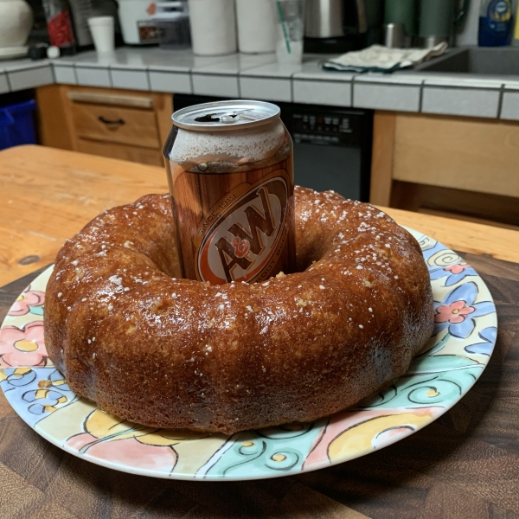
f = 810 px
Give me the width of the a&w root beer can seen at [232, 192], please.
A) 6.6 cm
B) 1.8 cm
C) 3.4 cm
A) 6.6 cm
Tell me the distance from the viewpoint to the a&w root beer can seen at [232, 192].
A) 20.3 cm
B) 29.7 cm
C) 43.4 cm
C) 43.4 cm
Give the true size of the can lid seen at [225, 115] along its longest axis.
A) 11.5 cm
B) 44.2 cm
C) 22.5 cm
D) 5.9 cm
D) 5.9 cm
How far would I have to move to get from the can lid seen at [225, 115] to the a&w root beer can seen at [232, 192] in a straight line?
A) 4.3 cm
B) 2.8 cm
A) 4.3 cm
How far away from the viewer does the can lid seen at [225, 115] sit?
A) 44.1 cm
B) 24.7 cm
A) 44.1 cm
